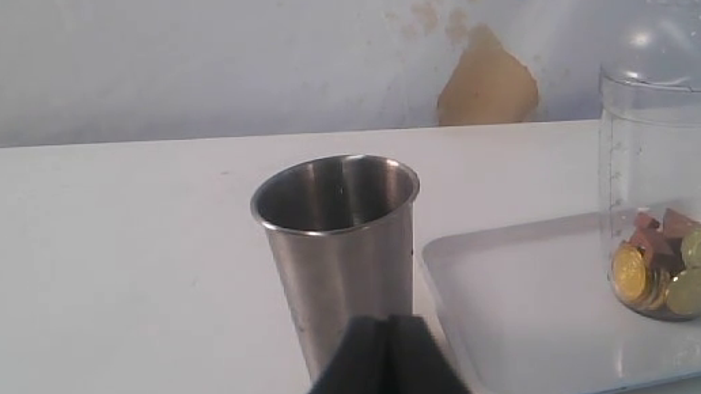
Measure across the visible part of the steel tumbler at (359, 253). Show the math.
Actual span ≈ 7.1 cm
Edge pixels: (280, 282), (412, 235)
Apparent span = √((412 − 280)² + (282 − 235)²) = 140 px
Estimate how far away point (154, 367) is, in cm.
40.1
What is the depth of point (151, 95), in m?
0.732
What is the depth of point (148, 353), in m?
0.411
